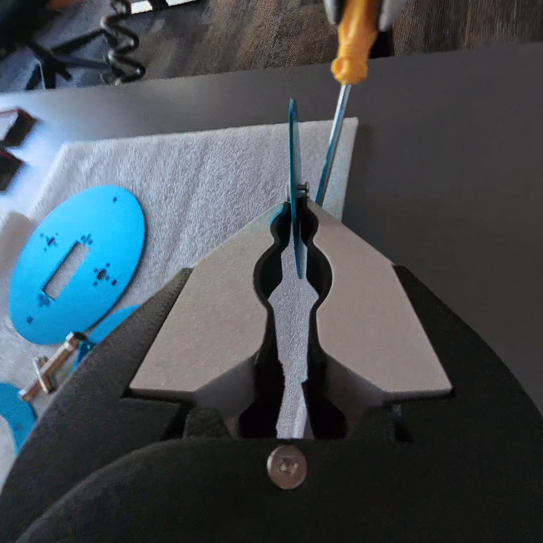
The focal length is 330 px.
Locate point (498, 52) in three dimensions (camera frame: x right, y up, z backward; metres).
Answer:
(0.135, 0.131, -0.174)

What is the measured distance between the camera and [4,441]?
0.735ft

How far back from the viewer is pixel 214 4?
1.60m

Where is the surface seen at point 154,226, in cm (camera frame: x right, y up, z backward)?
(-8.0, 3.4, -23.7)

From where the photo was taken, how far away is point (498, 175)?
0.16 m

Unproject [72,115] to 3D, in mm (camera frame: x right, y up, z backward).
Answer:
(-199, 161, -337)

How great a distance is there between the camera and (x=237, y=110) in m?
0.24

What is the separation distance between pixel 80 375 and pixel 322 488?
5.2cm

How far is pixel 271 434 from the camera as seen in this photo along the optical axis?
0.16 m

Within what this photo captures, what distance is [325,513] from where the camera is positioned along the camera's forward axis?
49mm

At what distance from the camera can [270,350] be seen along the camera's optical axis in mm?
77

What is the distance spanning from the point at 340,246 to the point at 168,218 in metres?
0.16

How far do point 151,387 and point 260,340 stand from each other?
0.076ft

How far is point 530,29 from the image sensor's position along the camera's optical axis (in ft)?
2.94

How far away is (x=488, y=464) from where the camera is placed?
0.181 feet
